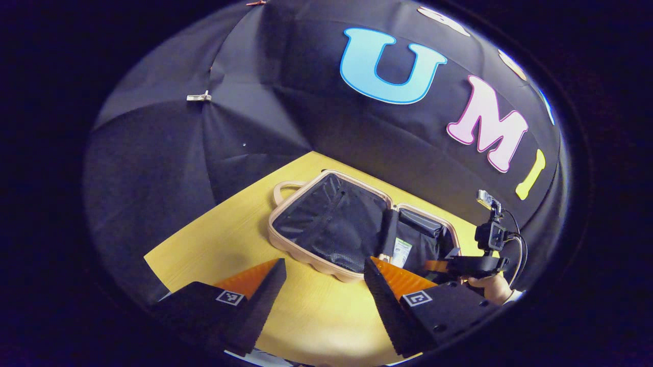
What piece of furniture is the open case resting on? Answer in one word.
Table
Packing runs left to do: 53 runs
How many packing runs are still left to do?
53 runs
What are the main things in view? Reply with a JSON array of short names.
["open suitcase", "table", "gripper fingers", "black cloth backdrop", "large colourful letters"]
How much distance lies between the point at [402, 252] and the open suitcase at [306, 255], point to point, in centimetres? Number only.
23.6
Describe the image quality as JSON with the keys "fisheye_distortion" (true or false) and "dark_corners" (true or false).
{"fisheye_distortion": true, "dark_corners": true}
